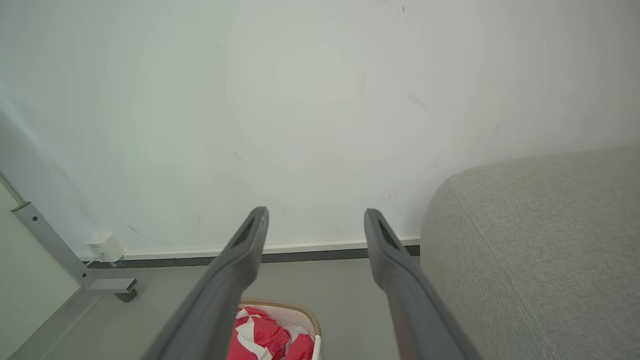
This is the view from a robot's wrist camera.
Which object, the spot at pixel (174, 181) or the spot at pixel (287, 26), has more distance to the camera?
The spot at pixel (174, 181)
Which object, the spot at pixel (537, 138) or the spot at pixel (301, 231), has more distance to the camera?
The spot at pixel (301, 231)
Which object, the spot at pixel (426, 121) or the spot at pixel (573, 279), has more distance to the camera?
The spot at pixel (426, 121)
Guess how far the spot at pixel (109, 309) is from the lens. I need it in cm. A rough figure will do. Spell it out.
Seventy-seven centimetres
How far off is the spot at pixel (301, 231) from the spot at pixel (573, 279), in cm? A rough figure will do. Spell it out.
Sixty centimetres
